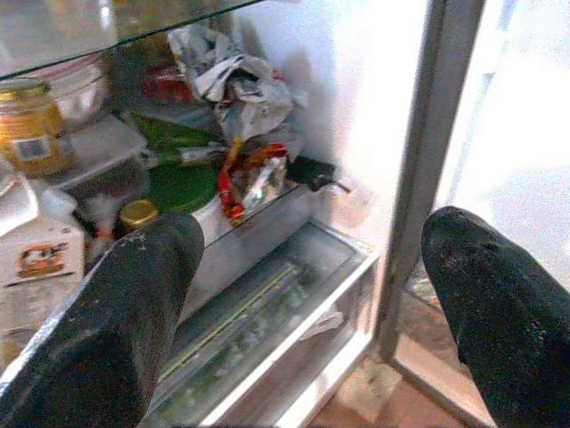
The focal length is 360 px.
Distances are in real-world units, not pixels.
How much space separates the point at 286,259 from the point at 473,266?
53.4 cm

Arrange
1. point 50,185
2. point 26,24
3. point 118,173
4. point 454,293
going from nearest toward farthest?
1. point 454,293
2. point 26,24
3. point 50,185
4. point 118,173

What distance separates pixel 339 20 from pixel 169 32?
207mm

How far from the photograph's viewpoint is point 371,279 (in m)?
0.628

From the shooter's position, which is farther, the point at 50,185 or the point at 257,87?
the point at 257,87

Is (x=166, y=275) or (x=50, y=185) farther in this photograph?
(x=50, y=185)

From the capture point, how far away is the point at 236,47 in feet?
1.581

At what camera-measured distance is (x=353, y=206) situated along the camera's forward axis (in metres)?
0.563

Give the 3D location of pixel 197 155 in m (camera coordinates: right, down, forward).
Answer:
(-0.112, -0.073, 0.456)

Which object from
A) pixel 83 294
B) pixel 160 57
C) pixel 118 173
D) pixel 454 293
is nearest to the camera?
pixel 83 294

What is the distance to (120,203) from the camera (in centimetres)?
40.7

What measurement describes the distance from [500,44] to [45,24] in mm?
349

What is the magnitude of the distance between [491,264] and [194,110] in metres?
0.493

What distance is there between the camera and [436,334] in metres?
0.407

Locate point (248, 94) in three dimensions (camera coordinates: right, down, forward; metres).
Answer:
(-0.048, -0.146, 0.445)

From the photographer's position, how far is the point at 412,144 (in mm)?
434

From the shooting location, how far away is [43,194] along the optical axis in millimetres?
332

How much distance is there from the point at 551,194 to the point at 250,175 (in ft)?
1.103

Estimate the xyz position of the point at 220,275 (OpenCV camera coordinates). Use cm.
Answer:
(-9.6, 8.8, 52.8)

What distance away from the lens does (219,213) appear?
475 mm

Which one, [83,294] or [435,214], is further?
[435,214]

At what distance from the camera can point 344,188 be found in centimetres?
50.9

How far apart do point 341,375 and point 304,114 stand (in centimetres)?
52.5
